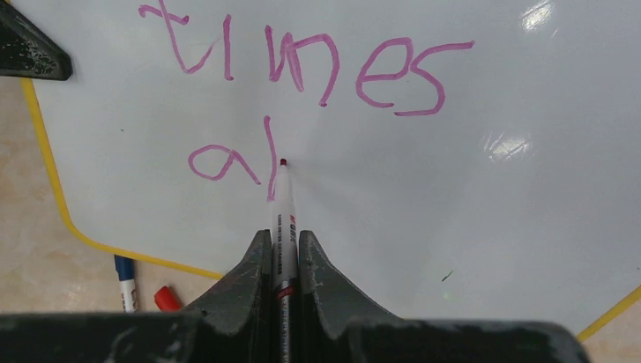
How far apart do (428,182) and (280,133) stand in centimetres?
7.7

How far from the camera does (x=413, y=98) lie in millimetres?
168

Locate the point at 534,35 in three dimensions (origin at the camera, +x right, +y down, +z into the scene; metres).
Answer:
(0.081, -0.055, 0.148)

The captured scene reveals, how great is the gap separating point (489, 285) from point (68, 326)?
24.0 cm

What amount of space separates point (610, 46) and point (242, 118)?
0.497ft

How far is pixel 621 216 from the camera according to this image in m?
0.191

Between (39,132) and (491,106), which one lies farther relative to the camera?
(39,132)

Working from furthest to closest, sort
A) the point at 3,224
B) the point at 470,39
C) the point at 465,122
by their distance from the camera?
the point at 3,224 → the point at 465,122 → the point at 470,39

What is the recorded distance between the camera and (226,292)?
8.2cm

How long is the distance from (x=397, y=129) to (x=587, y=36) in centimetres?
7.8

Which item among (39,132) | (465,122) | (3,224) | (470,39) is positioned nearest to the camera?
(470,39)

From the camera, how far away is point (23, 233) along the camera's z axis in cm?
27.6

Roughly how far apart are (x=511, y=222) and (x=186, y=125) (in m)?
0.174

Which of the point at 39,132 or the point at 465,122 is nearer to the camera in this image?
the point at 465,122

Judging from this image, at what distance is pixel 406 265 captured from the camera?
23.0 cm

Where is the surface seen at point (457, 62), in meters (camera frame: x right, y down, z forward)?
(0.055, -0.048, 0.157)

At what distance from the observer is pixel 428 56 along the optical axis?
157 millimetres

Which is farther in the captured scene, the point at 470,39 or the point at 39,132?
the point at 39,132

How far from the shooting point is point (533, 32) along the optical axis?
5.80 inches

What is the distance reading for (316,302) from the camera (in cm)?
7.7

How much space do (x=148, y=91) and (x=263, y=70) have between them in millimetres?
58

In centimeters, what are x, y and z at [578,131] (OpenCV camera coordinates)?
(11.1, -2.1, 16.8)

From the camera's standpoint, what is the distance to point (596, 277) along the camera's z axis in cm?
21.9
